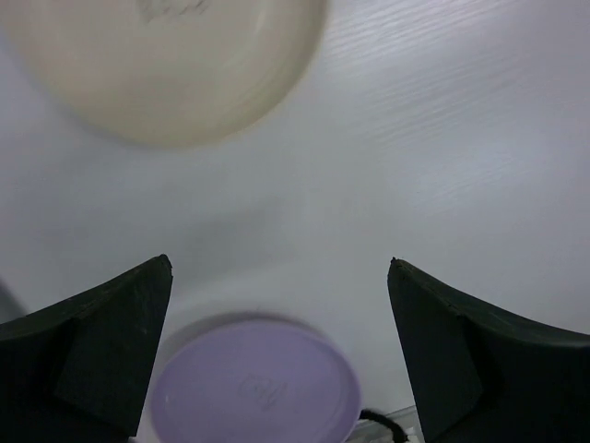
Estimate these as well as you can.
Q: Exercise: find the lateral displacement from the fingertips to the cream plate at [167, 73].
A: left by 80mm
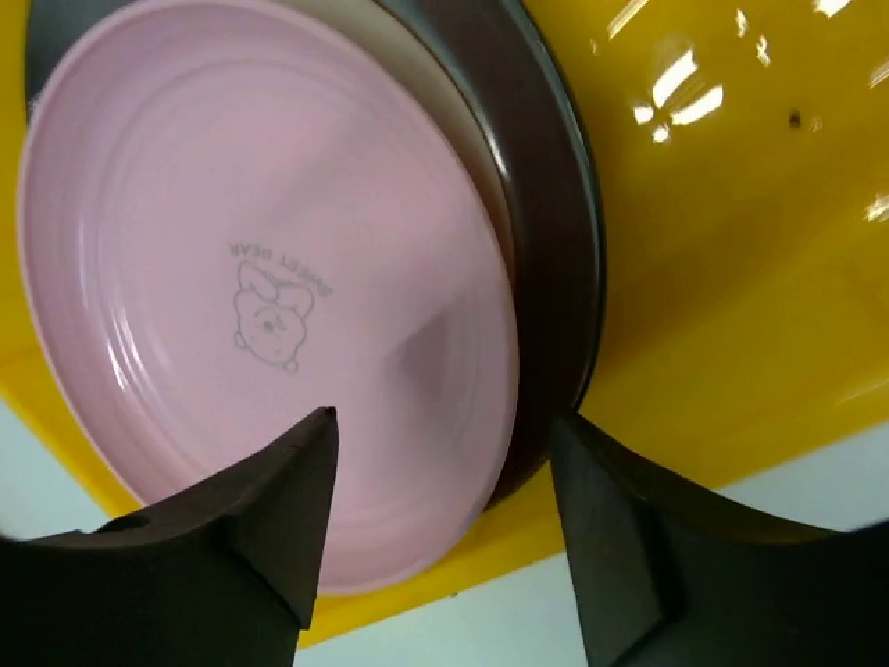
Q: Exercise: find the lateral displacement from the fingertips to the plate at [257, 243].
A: left by 64mm
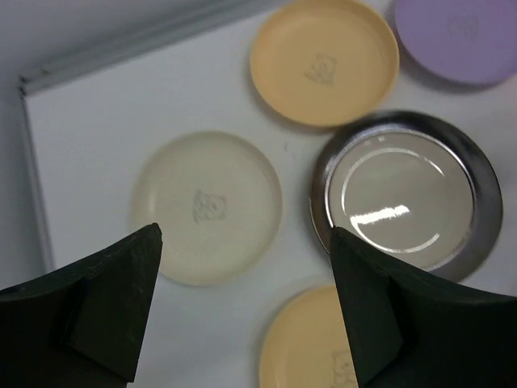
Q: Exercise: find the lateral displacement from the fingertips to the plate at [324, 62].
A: right by 99mm
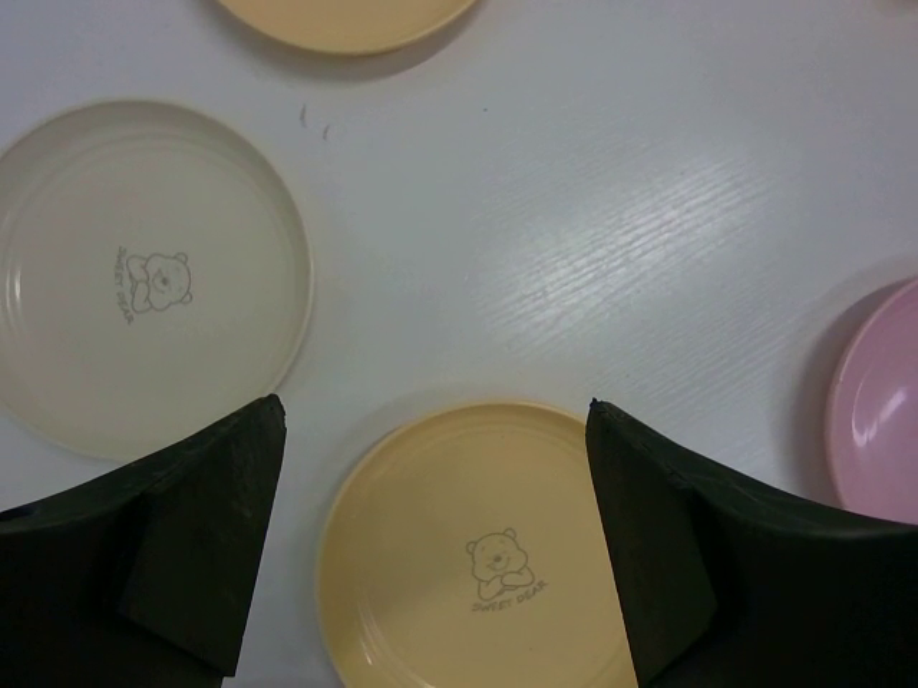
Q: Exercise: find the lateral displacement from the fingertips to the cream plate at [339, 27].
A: left by 63mm
